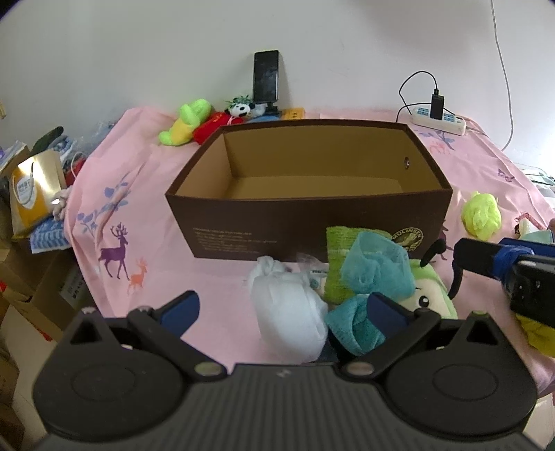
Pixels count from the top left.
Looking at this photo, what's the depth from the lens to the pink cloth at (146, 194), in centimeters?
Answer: Roughly 48.4 centimeters from the viewpoint.
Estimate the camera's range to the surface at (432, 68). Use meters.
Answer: Its depth is about 0.570 meters.
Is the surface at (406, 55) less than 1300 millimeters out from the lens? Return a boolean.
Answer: True
